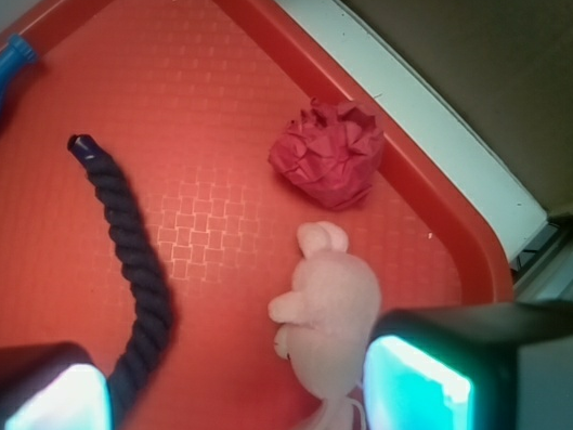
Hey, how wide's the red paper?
about 3.9 cm

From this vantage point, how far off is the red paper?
about 14.2 cm

